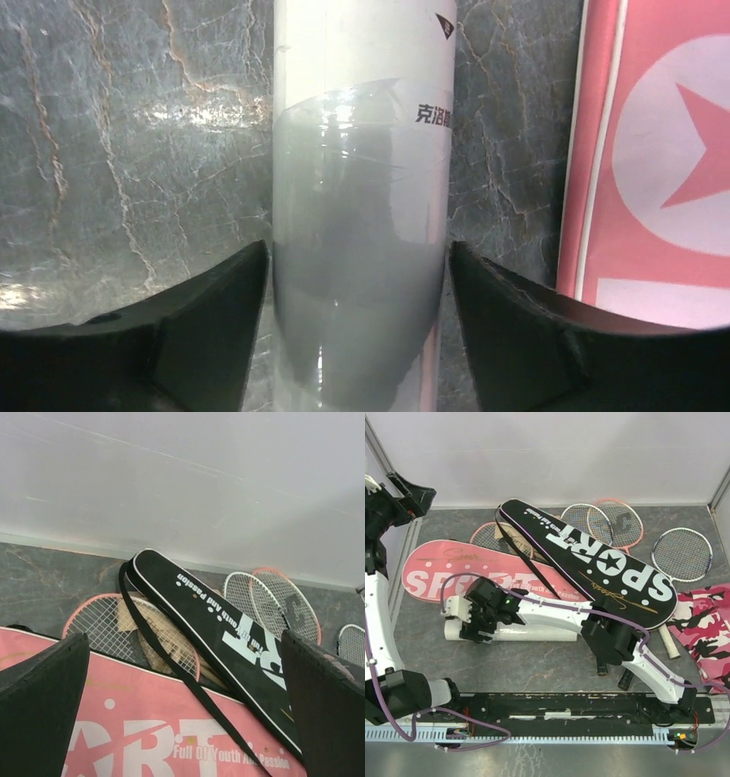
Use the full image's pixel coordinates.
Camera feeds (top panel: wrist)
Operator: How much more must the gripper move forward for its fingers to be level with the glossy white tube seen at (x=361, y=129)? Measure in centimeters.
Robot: 0.8 centimeters
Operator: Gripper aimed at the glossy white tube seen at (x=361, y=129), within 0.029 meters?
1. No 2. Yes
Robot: 1.
